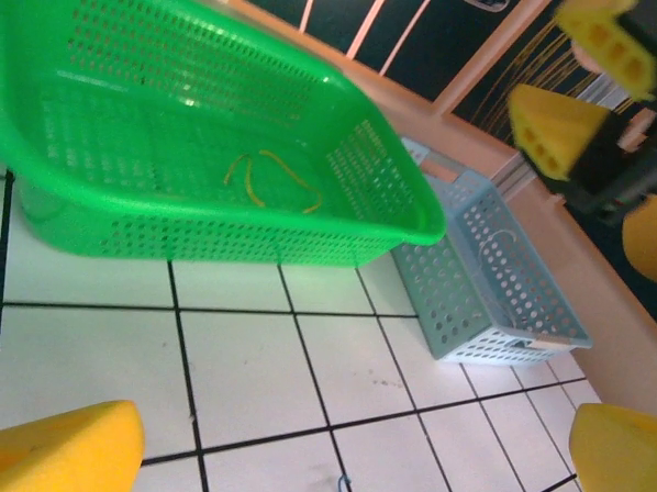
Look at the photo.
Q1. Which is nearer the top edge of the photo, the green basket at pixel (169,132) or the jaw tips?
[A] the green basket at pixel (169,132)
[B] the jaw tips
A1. [A] the green basket at pixel (169,132)

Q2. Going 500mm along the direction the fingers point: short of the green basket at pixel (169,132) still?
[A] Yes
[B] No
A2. [B] No

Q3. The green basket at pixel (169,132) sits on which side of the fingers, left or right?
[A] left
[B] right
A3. [A] left

